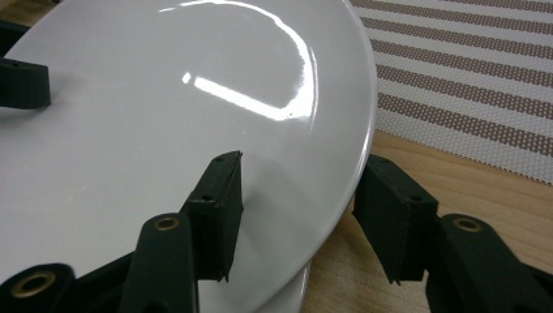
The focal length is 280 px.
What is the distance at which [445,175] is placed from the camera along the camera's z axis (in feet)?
0.421

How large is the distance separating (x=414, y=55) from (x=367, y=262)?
13.0 cm

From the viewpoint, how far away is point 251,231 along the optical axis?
88 mm

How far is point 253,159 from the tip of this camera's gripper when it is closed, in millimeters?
19

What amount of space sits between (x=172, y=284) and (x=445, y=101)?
6.20 inches

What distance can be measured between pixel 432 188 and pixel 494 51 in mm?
103

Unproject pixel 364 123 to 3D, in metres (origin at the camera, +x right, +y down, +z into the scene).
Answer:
(0.028, -0.010, 0.090)

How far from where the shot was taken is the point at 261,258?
0.083 meters

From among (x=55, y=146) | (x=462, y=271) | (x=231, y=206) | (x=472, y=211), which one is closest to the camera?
(x=462, y=271)

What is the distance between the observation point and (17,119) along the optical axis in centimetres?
15.4

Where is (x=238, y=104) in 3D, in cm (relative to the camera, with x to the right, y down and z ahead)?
(-1.7, -2.3, 12.8)

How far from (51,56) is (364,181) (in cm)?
18.7

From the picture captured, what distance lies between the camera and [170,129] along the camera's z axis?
135 mm

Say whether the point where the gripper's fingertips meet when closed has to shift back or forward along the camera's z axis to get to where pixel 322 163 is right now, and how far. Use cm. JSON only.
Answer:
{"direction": "back", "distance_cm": 2.1}

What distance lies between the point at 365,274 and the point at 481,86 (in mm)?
121

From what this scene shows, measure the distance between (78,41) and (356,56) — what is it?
0.533ft

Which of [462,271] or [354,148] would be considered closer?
[462,271]

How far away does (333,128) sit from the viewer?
0.312ft

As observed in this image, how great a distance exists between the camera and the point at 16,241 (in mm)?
106

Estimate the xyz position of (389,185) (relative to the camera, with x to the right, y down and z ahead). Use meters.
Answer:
(0.030, 0.008, 0.074)

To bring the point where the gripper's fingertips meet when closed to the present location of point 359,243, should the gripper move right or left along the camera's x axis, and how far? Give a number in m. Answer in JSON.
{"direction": "right", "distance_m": 0.026}

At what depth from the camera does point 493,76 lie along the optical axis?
0.155m

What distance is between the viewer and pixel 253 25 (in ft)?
0.466

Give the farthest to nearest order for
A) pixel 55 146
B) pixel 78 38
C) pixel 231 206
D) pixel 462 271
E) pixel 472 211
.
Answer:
pixel 78 38, pixel 55 146, pixel 472 211, pixel 231 206, pixel 462 271

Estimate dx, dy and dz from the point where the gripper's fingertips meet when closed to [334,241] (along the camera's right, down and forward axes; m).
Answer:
(0.016, 0.030, 0.008)

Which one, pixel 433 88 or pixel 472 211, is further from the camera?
pixel 433 88

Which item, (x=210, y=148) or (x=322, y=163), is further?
(x=210, y=148)
